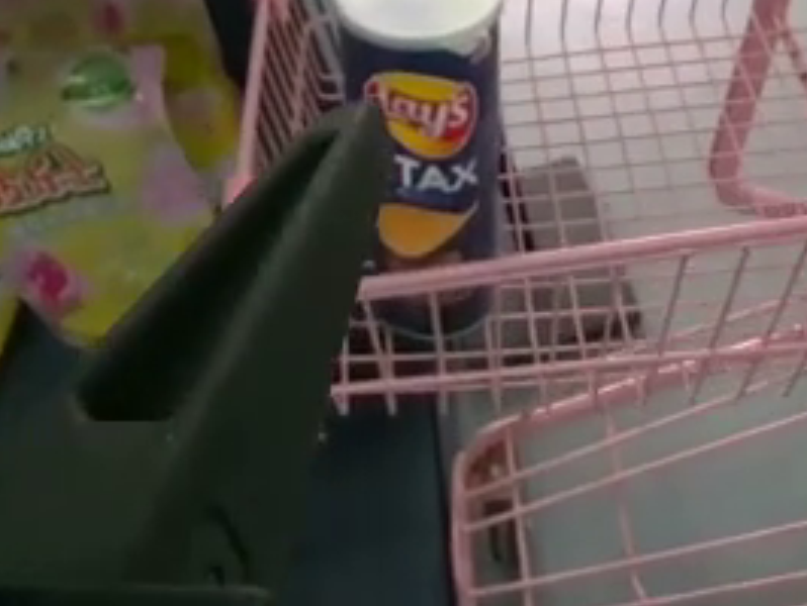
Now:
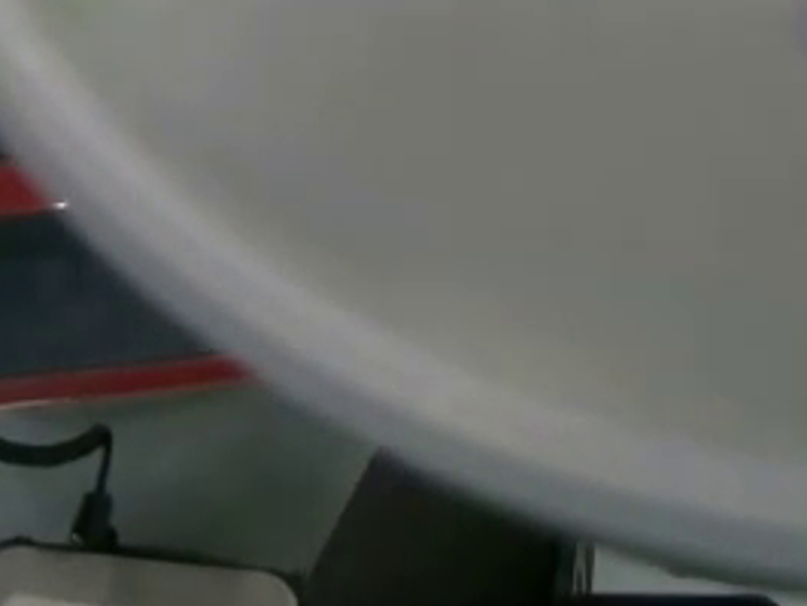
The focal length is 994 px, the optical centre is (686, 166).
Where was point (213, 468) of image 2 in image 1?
out of view
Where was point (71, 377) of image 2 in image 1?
out of view
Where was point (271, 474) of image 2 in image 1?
out of view
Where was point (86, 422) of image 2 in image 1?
out of view
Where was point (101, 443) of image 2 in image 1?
out of view
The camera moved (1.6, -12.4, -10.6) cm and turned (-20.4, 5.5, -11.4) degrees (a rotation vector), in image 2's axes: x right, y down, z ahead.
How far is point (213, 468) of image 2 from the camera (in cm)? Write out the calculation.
Same point in image 1: out of view, so can't triangulate
Depth ≈ 109.1 cm
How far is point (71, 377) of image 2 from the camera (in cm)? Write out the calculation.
Same point in image 1: out of view, so can't triangulate
Depth ≈ 101.2 cm
